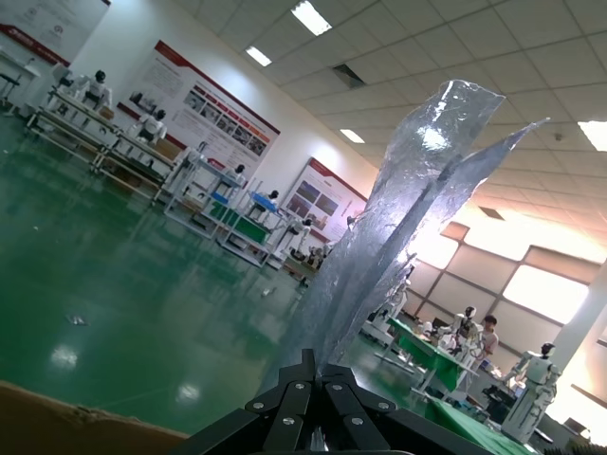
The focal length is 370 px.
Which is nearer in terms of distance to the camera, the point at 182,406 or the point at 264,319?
the point at 182,406

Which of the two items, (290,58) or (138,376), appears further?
(290,58)

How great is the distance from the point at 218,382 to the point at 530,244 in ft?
23.33

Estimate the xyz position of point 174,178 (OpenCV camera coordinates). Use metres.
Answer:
(-2.246, -0.835, 6.581)

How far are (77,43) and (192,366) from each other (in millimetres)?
6443

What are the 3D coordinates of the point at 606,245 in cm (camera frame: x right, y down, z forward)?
(512.6, 32.2, 617.6)

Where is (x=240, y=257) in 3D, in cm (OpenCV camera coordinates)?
(-106.2, 55.3, 655.0)

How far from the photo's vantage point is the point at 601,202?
16.947ft

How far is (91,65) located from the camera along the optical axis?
21.133 feet

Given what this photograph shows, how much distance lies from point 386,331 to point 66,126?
628.1cm

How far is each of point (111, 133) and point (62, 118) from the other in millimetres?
709

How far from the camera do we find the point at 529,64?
3698 millimetres

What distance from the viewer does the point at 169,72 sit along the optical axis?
22.820ft

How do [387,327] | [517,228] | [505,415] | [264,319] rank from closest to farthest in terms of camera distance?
[264,319] → [505,415] → [387,327] → [517,228]

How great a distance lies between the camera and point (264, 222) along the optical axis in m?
7.17

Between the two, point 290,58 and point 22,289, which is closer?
point 22,289

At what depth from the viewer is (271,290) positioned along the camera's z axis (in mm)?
5575

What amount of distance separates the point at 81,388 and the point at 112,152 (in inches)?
202.65

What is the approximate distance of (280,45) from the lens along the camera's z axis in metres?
6.11

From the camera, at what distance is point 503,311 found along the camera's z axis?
23.290ft

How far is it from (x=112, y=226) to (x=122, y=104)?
3.84 m

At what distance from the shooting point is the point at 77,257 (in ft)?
8.92

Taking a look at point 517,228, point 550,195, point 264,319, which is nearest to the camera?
point 264,319
